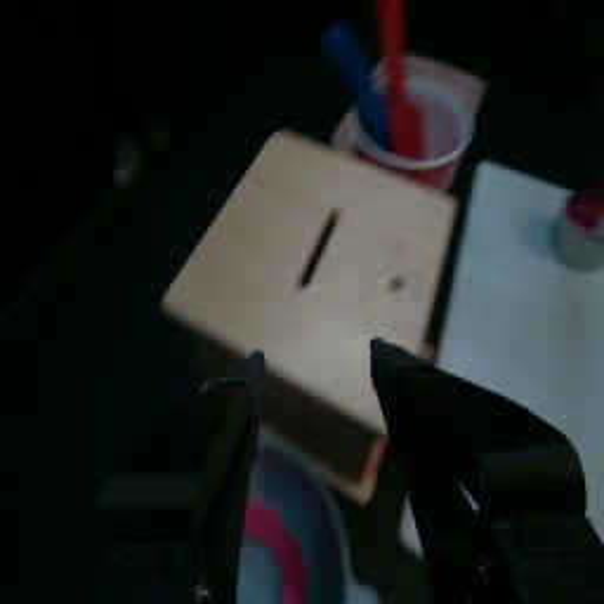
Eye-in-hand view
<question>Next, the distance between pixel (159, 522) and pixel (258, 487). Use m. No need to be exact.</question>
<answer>The distance is about 0.25 m.</answer>
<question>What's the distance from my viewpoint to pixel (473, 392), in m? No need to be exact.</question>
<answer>The depth is 0.09 m.</answer>
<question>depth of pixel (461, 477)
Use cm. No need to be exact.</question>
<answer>Roughly 8 cm from the viewpoint.</answer>
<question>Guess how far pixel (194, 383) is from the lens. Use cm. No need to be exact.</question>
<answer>It's roughly 38 cm from the lens.</answer>
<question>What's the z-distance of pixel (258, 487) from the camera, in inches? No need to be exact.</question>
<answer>It's 12 in away.</answer>
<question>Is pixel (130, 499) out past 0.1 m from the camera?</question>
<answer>nope</answer>
